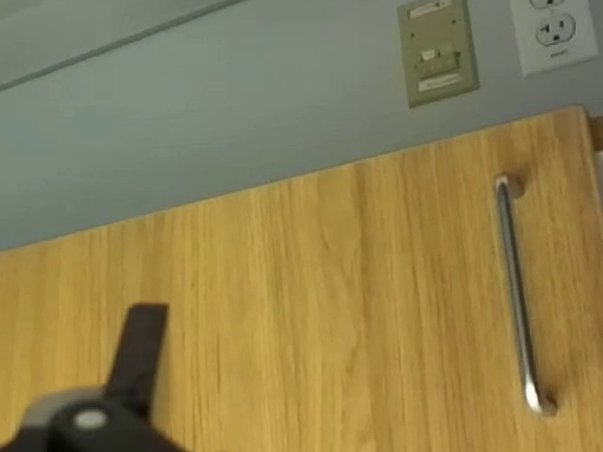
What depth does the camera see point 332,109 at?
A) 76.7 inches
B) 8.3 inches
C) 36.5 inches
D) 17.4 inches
C)
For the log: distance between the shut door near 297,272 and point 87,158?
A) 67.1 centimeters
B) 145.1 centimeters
A)
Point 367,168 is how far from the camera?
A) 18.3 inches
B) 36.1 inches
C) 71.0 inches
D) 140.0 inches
A)
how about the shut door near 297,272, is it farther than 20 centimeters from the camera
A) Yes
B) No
A)
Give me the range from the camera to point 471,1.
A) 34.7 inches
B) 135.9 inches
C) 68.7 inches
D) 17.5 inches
A)
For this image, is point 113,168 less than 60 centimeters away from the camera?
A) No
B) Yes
A)
